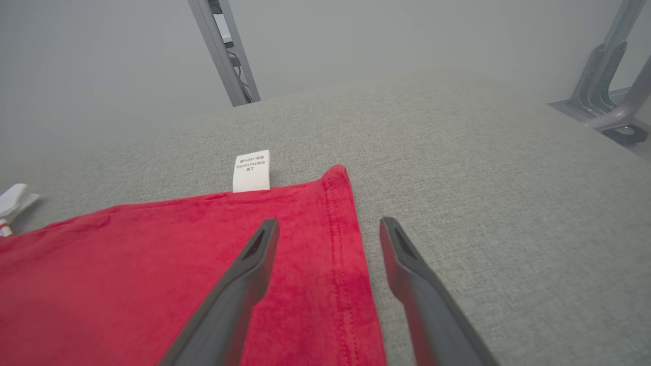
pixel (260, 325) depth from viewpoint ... 11.6 centimeters
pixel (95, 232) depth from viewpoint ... 17.3 centimeters
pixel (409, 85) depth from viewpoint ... 29.2 centimeters
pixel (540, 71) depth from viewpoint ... 64.6 centimeters
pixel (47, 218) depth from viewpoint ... 20.2 centimeters
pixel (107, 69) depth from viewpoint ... 51.5 centimeters
